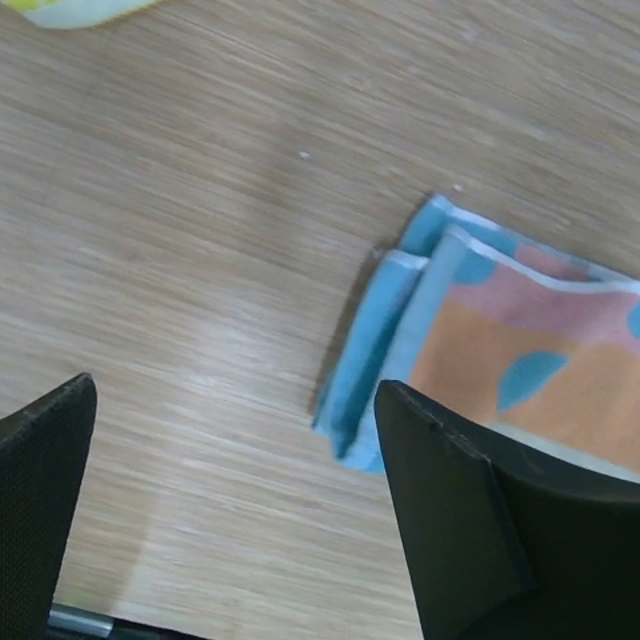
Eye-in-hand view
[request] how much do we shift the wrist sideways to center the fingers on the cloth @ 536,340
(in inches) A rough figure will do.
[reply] right: 6
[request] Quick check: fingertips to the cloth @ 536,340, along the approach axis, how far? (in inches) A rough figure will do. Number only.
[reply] 3
